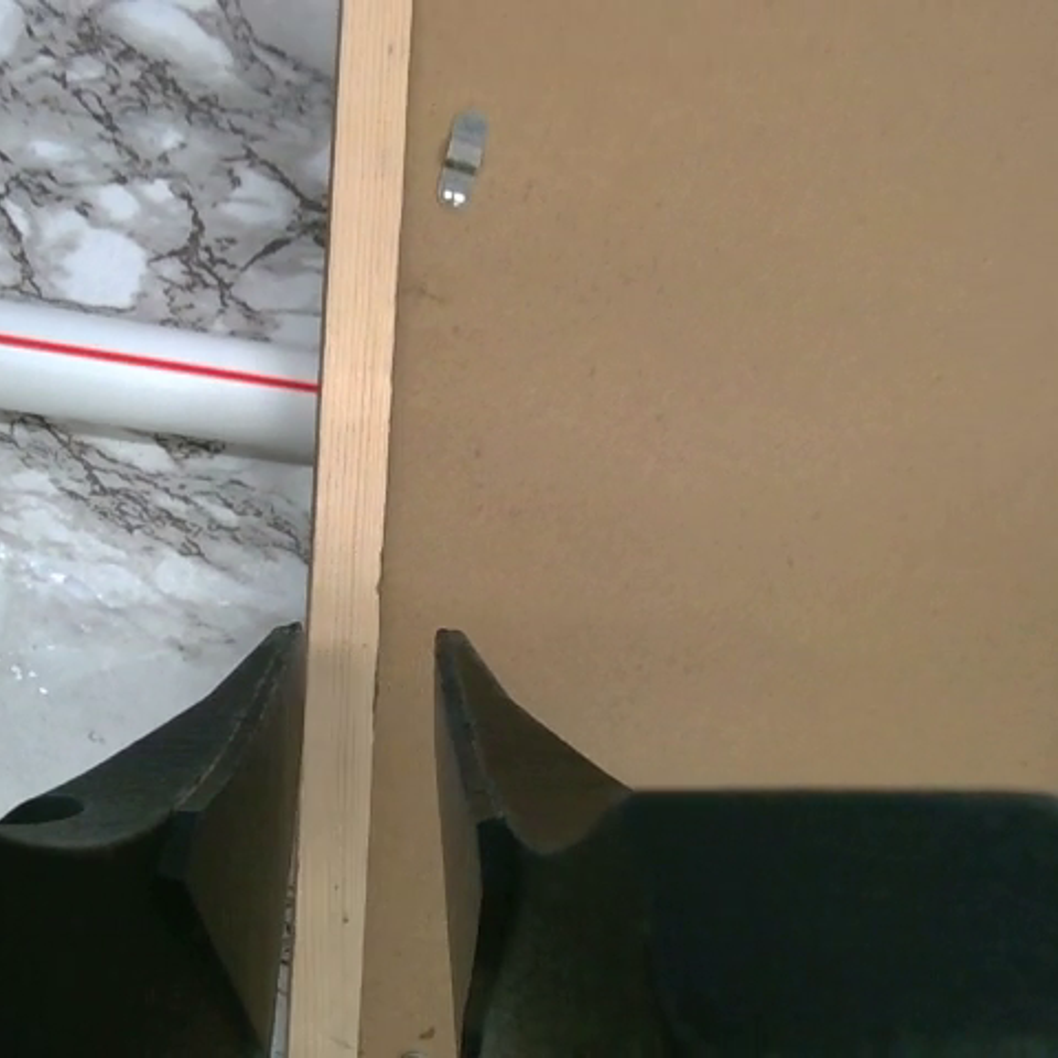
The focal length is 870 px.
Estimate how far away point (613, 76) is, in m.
0.201
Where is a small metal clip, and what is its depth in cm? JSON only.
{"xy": [472, 126], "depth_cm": 19.2}
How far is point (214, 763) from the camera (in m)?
0.088
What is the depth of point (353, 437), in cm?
17.2
